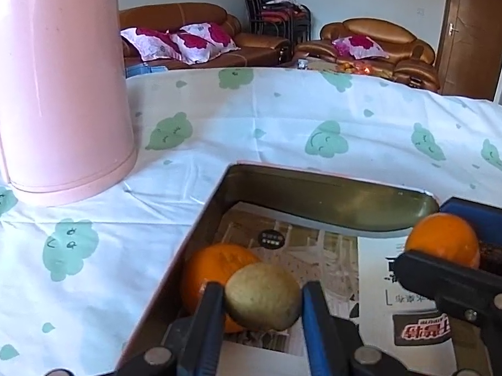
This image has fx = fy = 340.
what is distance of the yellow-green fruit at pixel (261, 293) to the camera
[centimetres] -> Estimated at 11 centimetres.
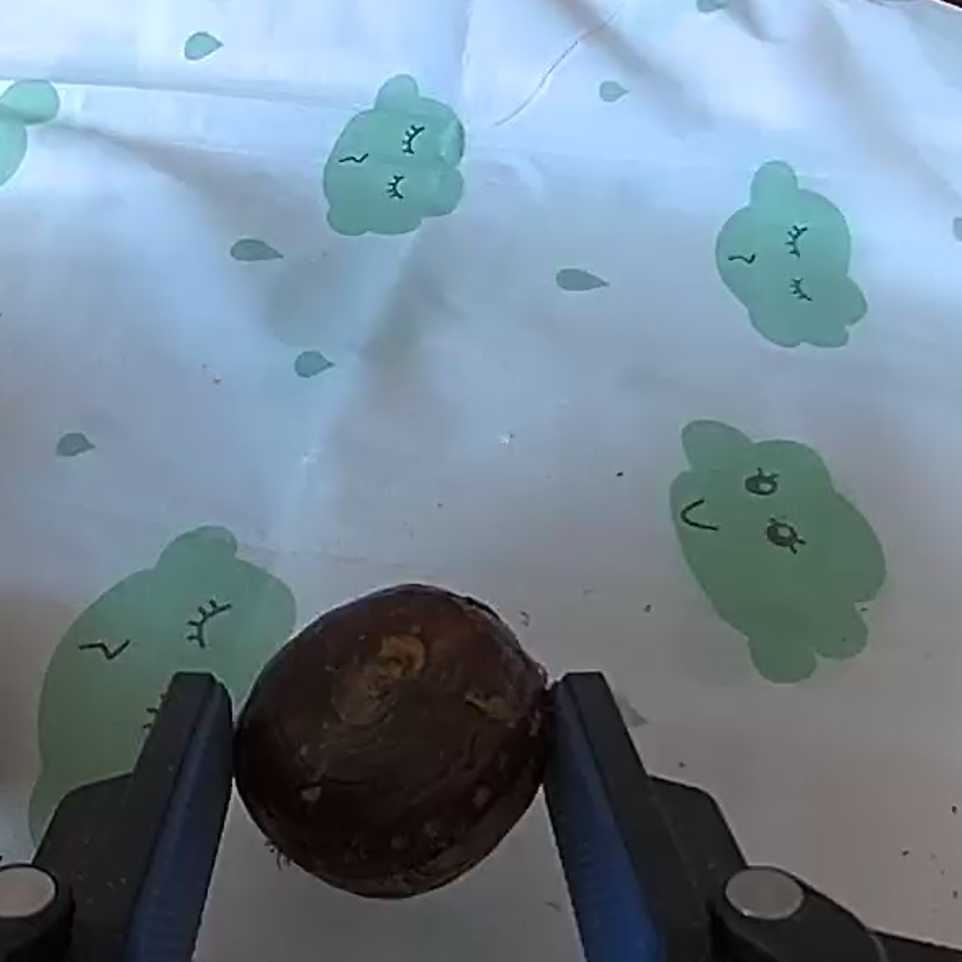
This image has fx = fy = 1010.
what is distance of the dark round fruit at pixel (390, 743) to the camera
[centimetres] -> Estimated at 11 centimetres.
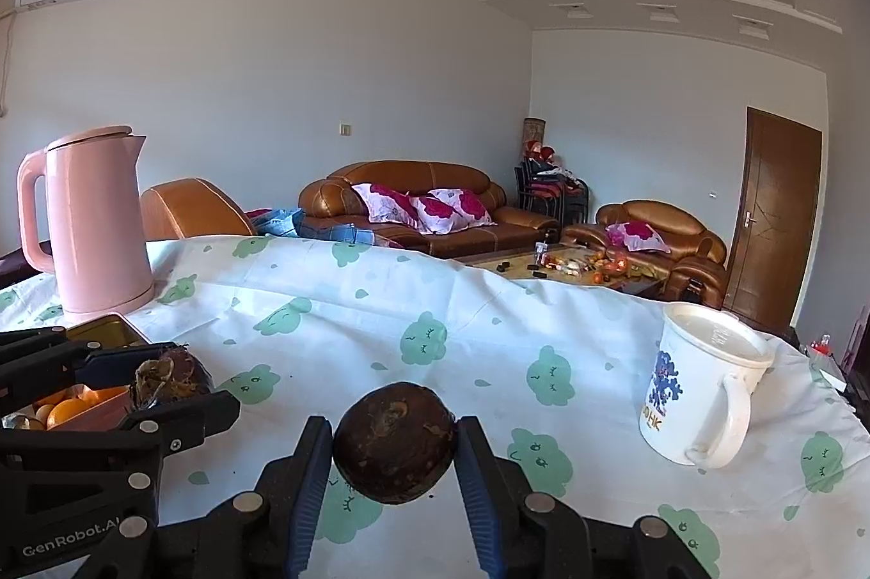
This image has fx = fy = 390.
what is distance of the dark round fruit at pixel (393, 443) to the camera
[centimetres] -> Estimated at 11 centimetres.
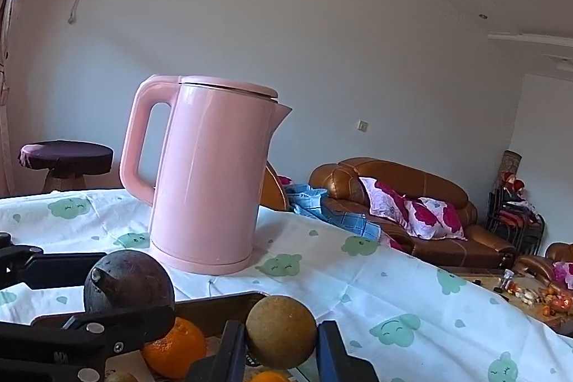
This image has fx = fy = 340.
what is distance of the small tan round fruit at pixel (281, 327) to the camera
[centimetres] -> Estimated at 11 centimetres.
